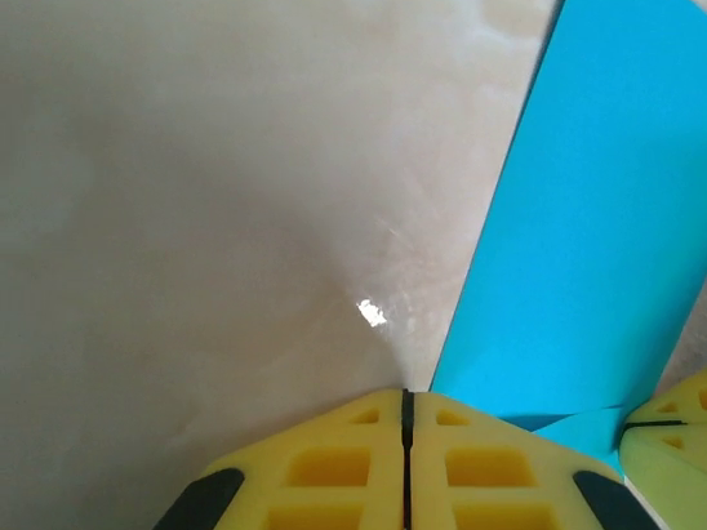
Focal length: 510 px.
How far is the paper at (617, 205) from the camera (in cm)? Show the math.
True size ≈ 10.2 cm
Opposite edges: (537, 414), (694, 5)
Size in pixels = sqrt((694 - 537)^2 + (414 - 5)^2) = 438 px
Distance from the camera = focal length * true size / size in pixels = 510 * 10.2 / 438 = 11.9 cm
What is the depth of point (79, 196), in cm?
5.6
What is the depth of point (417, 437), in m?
0.072
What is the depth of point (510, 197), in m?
0.096
